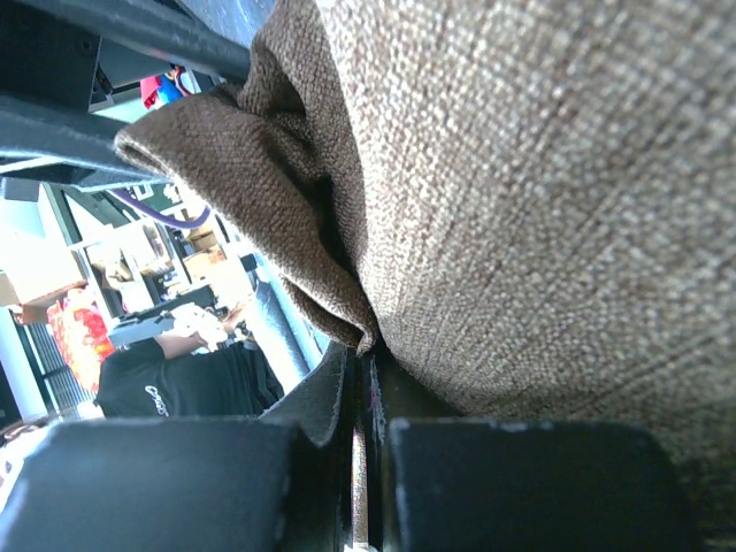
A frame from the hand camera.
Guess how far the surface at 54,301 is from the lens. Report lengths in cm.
288.2cm
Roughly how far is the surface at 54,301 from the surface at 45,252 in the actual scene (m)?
0.323m
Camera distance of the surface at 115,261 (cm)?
287.2cm
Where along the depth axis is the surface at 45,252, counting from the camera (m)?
2.828m
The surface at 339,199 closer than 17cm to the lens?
Yes
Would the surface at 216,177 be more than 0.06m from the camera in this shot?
Yes
